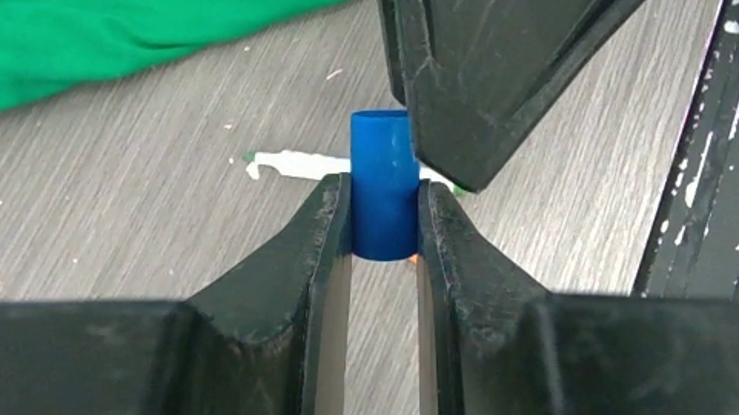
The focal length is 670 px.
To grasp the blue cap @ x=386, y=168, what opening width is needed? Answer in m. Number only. 0.014
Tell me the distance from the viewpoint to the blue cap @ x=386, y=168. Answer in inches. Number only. 5.4
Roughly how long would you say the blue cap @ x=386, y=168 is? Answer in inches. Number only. 1.2
